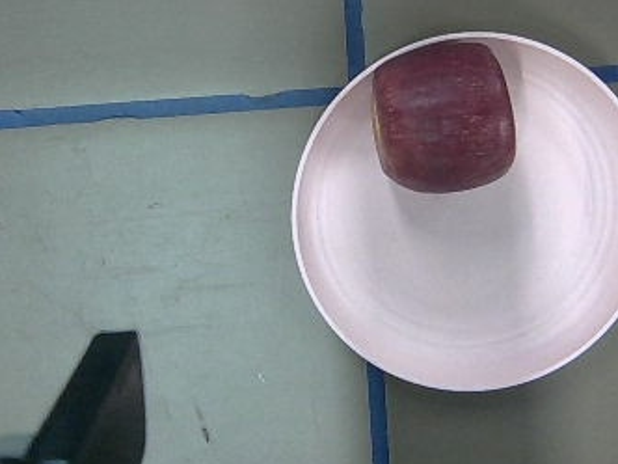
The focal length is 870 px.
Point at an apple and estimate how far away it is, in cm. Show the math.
Location: (442, 97)
Edge pixels: (434, 44), (451, 190)
Apparent span = √((451 - 434)² + (190 - 44)²) = 147 px
True span ≈ 7.2 cm
Depth = focal length × true span / apparent span = 870 × 7.2 / 147 = 42.6 cm
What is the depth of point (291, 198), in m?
0.489
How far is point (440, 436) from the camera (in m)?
0.513
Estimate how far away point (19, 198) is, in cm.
48.4
